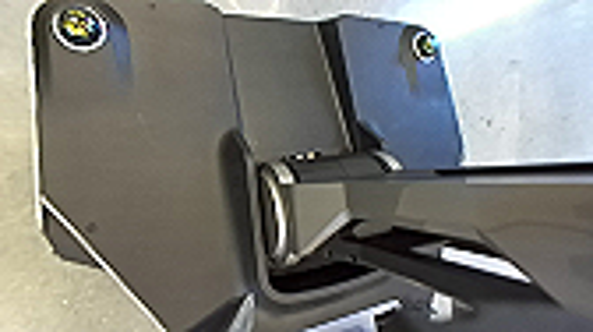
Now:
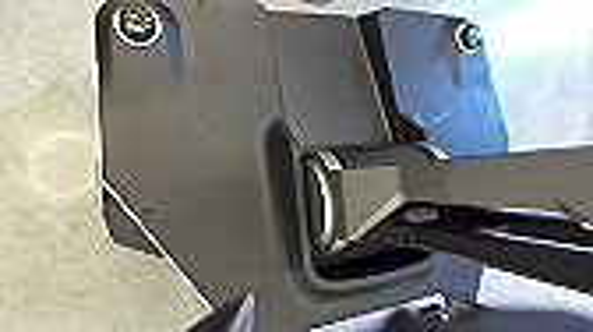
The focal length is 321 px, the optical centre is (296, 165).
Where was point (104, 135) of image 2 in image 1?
[40, 144]
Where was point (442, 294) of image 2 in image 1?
[400, 302]
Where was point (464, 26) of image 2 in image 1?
[421, 34]
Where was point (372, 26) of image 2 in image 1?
[331, 33]
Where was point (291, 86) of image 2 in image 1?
[249, 93]
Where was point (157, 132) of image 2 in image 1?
[101, 143]
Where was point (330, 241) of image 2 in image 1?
[284, 255]
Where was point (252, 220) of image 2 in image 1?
[206, 234]
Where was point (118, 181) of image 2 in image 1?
[58, 196]
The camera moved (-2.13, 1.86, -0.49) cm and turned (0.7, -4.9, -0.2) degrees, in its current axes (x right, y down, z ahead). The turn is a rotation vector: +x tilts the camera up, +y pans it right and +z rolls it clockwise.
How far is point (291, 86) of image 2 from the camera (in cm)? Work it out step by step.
Same point in image 1: (249, 93)
Lens distortion: small
Without the rotation = (249, 93) rotated by (-0.7, 4.9, 0.2) degrees = (277, 98)
Disparity in x = 277 − 291 = -14 px
Pixels from centre = 277 − 296 = -19 px
Depth = (focal length × move right − pixels from centre × move ahead) ÷ disparity = (321 × (-2.13) − (-19) × (-0.49)) ÷ (-14) = (-683.73 − 9.31) ÷ (-14) = -693.04 ÷ (-14) = 49.5 cm
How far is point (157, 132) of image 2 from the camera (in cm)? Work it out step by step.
Same point in image 1: (101, 143)
Lens distortion: small
Without the rotation = (101, 143) rotated by (-0.7, 4.9, 0.2) degrees = (137, 147)
Disparity in x = 137 − 157 = -20 px
Pixels from centre = 137 − 296 = -159 px
Depth = (focal length × move right − pixels from centre × move ahead) ÷ disparity = (321 × (-2.13) − (-159) × (-0.49)) ÷ (-20) = (-683.73 − 77.91) ÷ (-20) = -761.64 ÷ (-20) = 38.1 cm
